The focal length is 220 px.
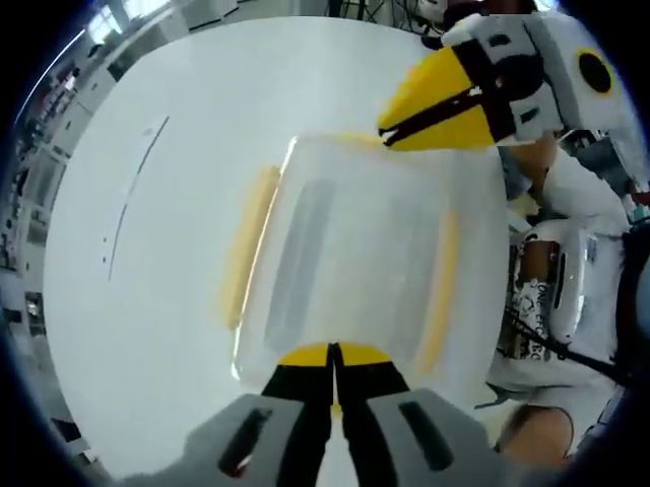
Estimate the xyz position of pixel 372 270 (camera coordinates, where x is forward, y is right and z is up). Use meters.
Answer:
(0.209, 0.042, -0.027)

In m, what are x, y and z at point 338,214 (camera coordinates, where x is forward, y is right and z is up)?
(0.219, 0.009, 0.029)

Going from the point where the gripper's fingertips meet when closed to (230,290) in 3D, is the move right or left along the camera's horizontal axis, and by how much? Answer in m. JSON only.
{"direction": "left", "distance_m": 0.101}

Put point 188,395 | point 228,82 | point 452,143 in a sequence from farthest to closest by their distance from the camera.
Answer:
1. point 228,82
2. point 188,395
3. point 452,143

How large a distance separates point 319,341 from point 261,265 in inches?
3.75

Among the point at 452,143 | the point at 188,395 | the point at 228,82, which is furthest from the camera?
the point at 228,82

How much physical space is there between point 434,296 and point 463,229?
8.8cm

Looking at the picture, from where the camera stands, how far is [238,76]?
0.867 feet

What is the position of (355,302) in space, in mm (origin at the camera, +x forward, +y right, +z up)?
(202, 26, -59)

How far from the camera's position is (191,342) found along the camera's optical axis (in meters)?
0.19

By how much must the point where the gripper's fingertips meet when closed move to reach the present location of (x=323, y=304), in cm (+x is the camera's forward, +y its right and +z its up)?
(7.7, -0.3, -1.0)

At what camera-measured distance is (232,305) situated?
0.652ft

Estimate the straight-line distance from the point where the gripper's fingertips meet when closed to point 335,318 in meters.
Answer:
0.08

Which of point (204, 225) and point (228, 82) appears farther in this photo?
point (228, 82)

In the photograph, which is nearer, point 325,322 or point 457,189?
point 325,322

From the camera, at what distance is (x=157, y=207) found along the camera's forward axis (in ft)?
0.71

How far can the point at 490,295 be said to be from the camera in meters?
0.20

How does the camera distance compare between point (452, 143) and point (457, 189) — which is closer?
point (452, 143)

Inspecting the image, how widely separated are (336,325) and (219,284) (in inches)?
5.03

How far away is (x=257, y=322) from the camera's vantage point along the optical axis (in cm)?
19.6

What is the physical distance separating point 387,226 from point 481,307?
15.7 centimetres

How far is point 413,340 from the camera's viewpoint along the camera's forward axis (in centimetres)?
19.6

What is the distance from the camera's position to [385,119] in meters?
0.07

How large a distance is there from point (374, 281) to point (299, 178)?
135 millimetres

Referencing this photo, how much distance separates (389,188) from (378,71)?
0.23m

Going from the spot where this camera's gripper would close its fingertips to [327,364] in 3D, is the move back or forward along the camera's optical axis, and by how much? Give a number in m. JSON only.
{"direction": "back", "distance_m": 0.046}

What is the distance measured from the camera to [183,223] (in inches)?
8.42
